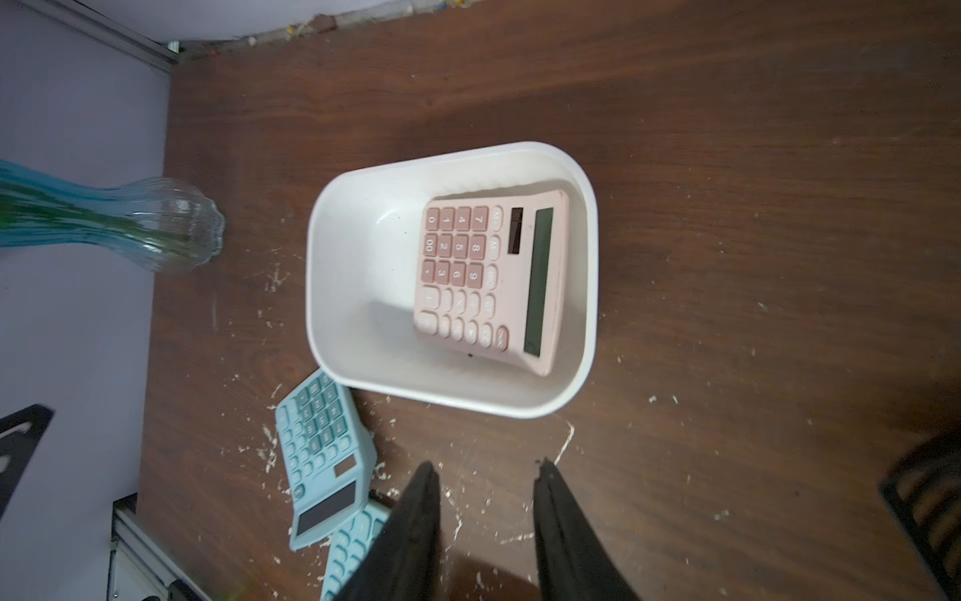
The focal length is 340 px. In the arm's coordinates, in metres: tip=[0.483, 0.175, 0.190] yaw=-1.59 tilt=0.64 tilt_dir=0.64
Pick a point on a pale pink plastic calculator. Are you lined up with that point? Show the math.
Pale pink plastic calculator: at (492, 259)
Where the gripper would land if lowered straight down: (565, 388)
Gap right in the image ≈ -0.064 m
Gap up in the image ≈ 0.078 m
Image right, in the arm's axes = (cos(yaw), sin(yaw)) = (cos(-1.59), sin(-1.59)) = (-0.019, -1.000)
Image up, in the arm's axes = (-sin(yaw), cos(yaw)) = (1.000, -0.019)
Move = gap right × image right + gap up × image up = -0.064 × (-0.019, -1.000) + 0.078 × (1.000, -0.019) = (0.079, 0.063) m
Target = tip + move = (0.483, 0.175) + (0.079, 0.063) = (0.562, 0.238) m
Length of the move = √(0.079² + 0.063²) = 0.101 m
Lined up (within 0.02 m)? 0.101 ≥ 0.02, so no
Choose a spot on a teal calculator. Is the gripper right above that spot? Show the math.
Teal calculator: at (328, 452)
Where the gripper would land if lowered straight down: (565, 388)
Gap right in the image ≈ -0.248 m
Gap up in the image ≈ -0.096 m
Image right, in the arm's axes = (cos(yaw), sin(yaw)) = (cos(-1.59), sin(-1.59)) = (-0.019, -1.000)
Image up, in the arm's axes = (-sin(yaw), cos(yaw)) = (1.000, -0.019)
Move = gap right × image right + gap up × image up = -0.248 × (-0.019, -1.000) + (-0.096) × (1.000, -0.019) = (-0.091, 0.250) m
Target = tip + move = (0.483, 0.175) + (-0.091, 0.250) = (0.392, 0.425) m
Length of the move = √((-0.091)² + 0.250²) = 0.266 m
Lined up (within 0.02 m)? 0.266 ≥ 0.02, so no
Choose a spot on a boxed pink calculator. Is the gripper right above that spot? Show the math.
Boxed pink calculator: at (452, 316)
Where the gripper would land if lowered straight down: (565, 388)
Gap right in the image ≈ -0.103 m
Gap up in the image ≈ 0.036 m
Image right, in the arm's axes = (cos(yaw), sin(yaw)) = (cos(-1.59), sin(-1.59)) = (-0.019, -1.000)
Image up, in the arm's axes = (-sin(yaw), cos(yaw)) = (1.000, -0.019)
Move = gap right × image right + gap up × image up = -0.103 × (-0.019, -1.000) + 0.036 × (1.000, -0.019) = (0.038, 0.102) m
Target = tip + move = (0.483, 0.175) + (0.038, 0.102) = (0.521, 0.277) m
Length of the move = √(0.038² + 0.102²) = 0.109 m
Lined up (within 0.02 m)? 0.109 ≥ 0.02, so no
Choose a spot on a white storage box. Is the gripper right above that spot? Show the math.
White storage box: at (368, 349)
Where the gripper would land if lowered straight down: (565, 388)
Gap right in the image ≈ -0.188 m
Gap up in the image ≈ 0.006 m
Image right, in the arm's axes = (cos(yaw), sin(yaw)) = (cos(-1.59), sin(-1.59)) = (-0.019, -1.000)
Image up, in the arm's axes = (-sin(yaw), cos(yaw)) = (1.000, -0.019)
Move = gap right × image right + gap up × image up = -0.188 × (-0.019, -1.000) + 0.006 × (1.000, -0.019) = (0.010, 0.188) m
Target = tip + move = (0.483, 0.175) + (0.010, 0.188) = (0.493, 0.363) m
Length of the move = √(0.010² + 0.188²) = 0.188 m
Lined up (within 0.02 m)? 0.188 ≥ 0.02, so no
